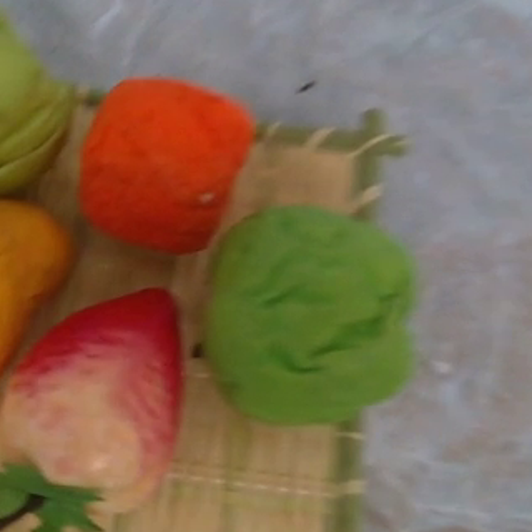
Were the photo reflected across its vertical midline, where would the red-pink strawberry at (98, 393) end up, left or right?
right
Using clock directions with 12 straight ahead, is the red-pink strawberry at (98, 393) nearer 9 o'clock or 3 o'clock for someone in front of the camera facing it?
3 o'clock
